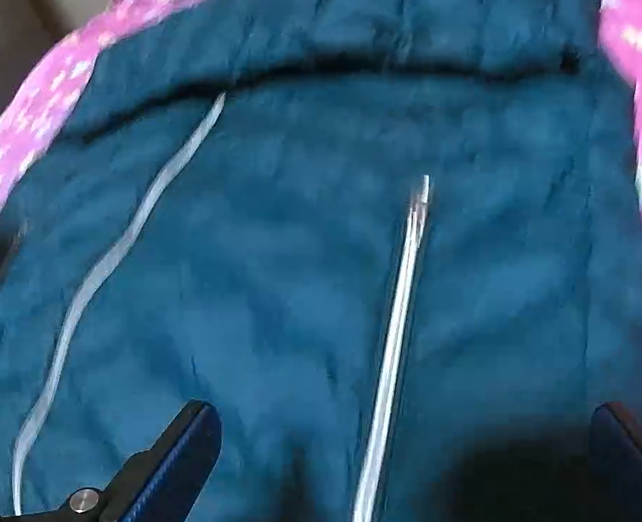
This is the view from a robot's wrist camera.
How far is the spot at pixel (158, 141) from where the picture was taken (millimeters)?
315
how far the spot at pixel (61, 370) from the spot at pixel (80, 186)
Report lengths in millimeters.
180
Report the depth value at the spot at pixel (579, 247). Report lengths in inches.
6.0
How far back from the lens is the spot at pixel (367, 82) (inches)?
10.6
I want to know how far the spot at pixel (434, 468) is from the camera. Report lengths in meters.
0.125
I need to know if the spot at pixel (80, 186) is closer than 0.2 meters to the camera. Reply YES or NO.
NO.
